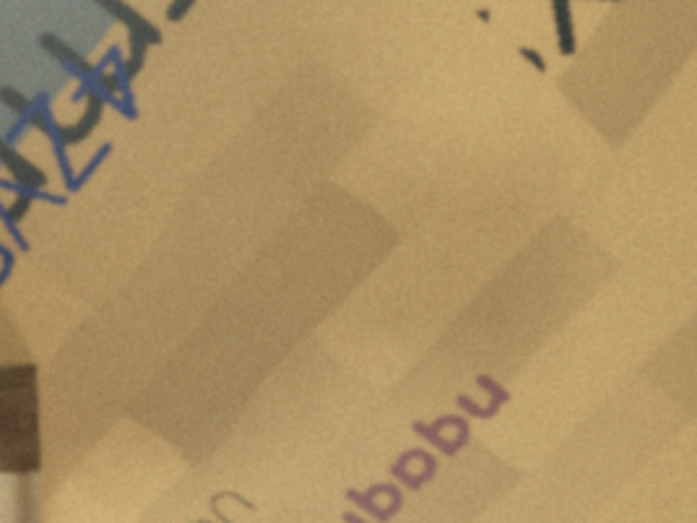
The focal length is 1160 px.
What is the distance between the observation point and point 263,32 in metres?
0.164

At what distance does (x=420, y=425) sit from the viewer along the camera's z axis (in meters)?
0.191

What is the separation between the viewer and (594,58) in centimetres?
17.8

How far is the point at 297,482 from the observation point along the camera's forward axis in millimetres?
189
